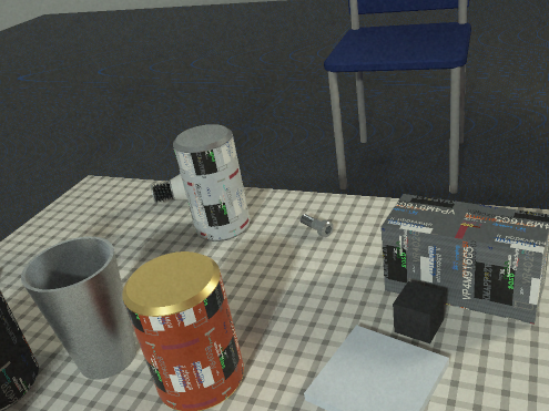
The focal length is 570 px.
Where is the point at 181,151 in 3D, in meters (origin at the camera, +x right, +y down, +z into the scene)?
(-0.099, -0.058, 0.606)

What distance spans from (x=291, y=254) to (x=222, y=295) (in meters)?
0.199

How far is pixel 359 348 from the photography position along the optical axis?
47.4 centimetres

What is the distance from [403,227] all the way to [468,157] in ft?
5.583

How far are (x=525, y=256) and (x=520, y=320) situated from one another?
0.226ft

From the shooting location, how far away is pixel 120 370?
0.505 m

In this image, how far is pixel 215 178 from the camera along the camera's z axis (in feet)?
2.024

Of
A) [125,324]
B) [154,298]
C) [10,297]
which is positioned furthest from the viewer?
[10,297]

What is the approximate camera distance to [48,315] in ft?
1.505

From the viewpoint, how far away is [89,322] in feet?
1.519

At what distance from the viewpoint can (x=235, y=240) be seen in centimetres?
65.8

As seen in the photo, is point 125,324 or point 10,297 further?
point 10,297

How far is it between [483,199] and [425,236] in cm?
144.4

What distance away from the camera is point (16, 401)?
48.9 centimetres

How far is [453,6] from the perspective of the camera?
6.369 feet

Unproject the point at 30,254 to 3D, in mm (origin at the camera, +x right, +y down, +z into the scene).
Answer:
(-296, 59, 701)

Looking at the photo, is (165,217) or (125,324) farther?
(165,217)
